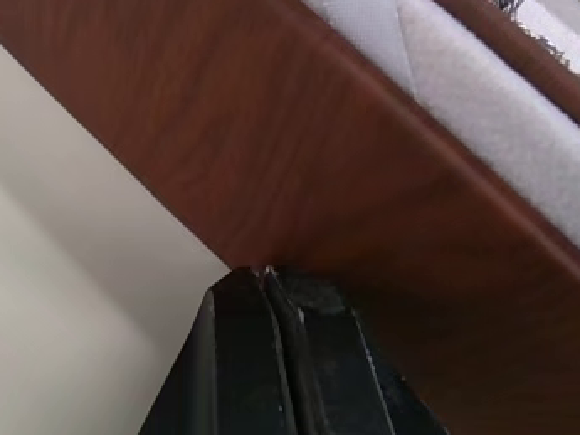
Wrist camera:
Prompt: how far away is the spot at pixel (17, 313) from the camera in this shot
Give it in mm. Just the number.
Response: 94

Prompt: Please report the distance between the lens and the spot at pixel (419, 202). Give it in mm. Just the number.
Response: 74

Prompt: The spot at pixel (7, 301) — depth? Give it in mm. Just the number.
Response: 94

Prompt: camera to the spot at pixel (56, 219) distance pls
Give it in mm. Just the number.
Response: 103

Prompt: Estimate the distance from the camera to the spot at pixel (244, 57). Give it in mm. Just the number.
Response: 76

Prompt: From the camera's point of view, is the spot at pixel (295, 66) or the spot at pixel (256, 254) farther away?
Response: spot at pixel (256, 254)

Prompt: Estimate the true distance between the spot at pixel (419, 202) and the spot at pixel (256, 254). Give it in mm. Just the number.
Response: 30

